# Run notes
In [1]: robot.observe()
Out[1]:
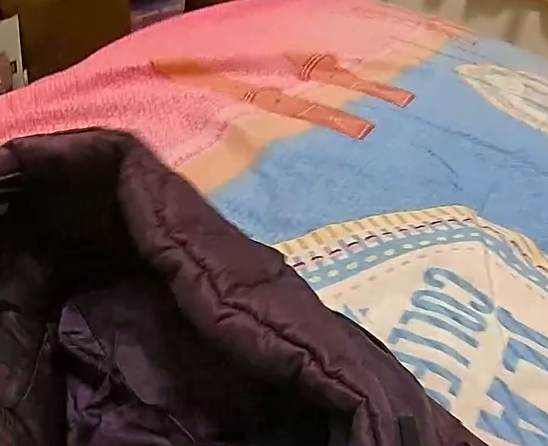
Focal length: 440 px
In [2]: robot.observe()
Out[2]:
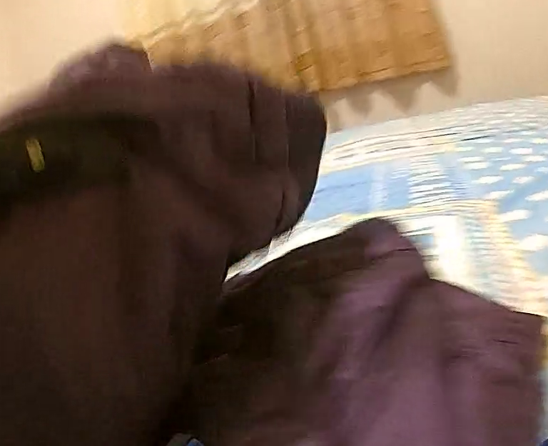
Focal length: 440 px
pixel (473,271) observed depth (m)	0.33
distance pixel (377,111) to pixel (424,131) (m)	1.08
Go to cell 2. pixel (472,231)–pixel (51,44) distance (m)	2.57
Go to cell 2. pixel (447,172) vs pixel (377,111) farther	pixel (377,111)
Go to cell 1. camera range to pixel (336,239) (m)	0.28
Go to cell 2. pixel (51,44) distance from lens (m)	2.18
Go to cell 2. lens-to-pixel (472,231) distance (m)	0.40
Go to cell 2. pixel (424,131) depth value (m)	0.95
